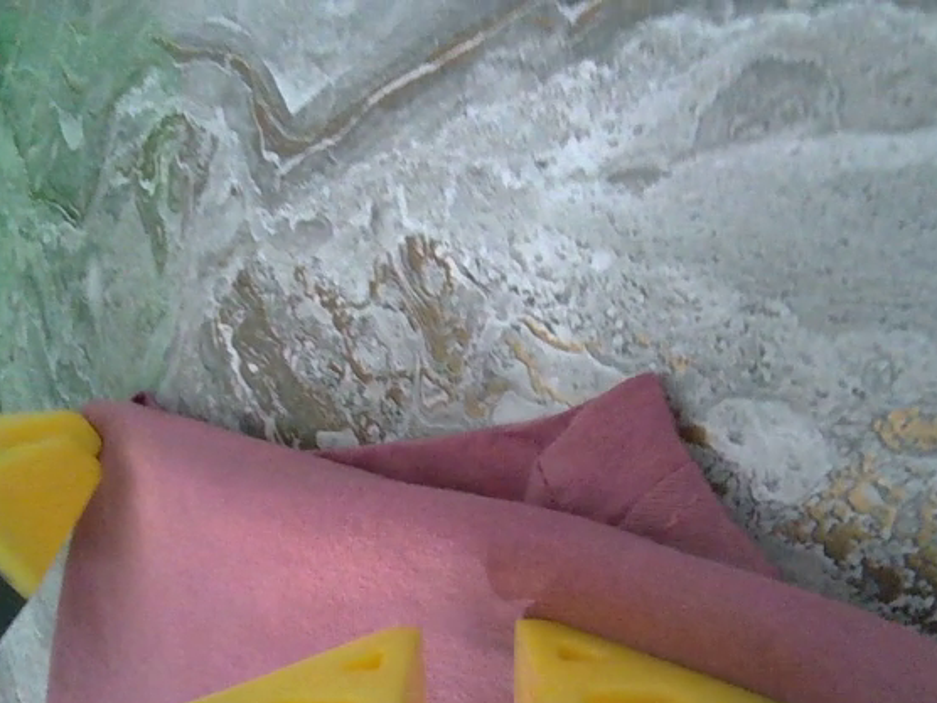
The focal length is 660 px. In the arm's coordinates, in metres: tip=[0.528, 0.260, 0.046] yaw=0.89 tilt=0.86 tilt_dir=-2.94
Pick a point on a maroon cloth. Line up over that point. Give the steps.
Maroon cloth: at (233, 555)
Going straight down, the gripper lands at: (509, 640)
Error right in the picture ≈ -0.076 m
Error up in the picture ≈ 0.005 m
Picture right, in the arm's axes = (cos(yaw), sin(yaw)) = (cos(0.89), sin(0.89)) = (0.629, 0.777)
Picture up, in the arm's axes = (-sin(yaw), cos(yaw)) = (-0.777, 0.629)
Move = error right × picture right + error up × picture up = -0.076 × (0.629, 0.777) + 0.005 × (-0.777, 0.629) = (-0.052, -0.056) m
New position = tip + move = (0.528, 0.260) + (-0.052, -0.056) = (0.476, 0.204) m
Distance to move = √((-0.052)² + (-0.056)²) = 0.076 m
Lined up before the move (within 0.02 m)? 0.076 ≥ 0.02, so no
